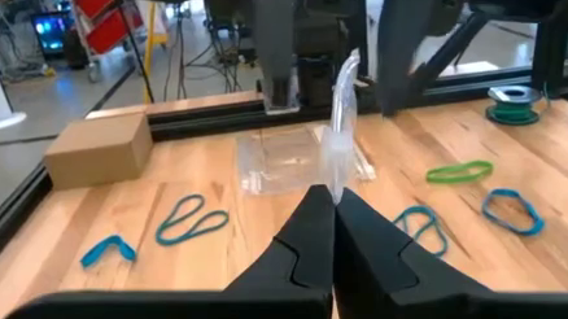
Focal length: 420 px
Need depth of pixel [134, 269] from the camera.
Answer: 38.2 cm
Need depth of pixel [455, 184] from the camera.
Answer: 44.1 cm
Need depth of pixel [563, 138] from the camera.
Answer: 50.3 cm
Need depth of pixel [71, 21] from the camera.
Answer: 358.9 cm
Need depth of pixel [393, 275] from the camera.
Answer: 6.3 cm
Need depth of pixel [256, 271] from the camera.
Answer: 6.4 cm
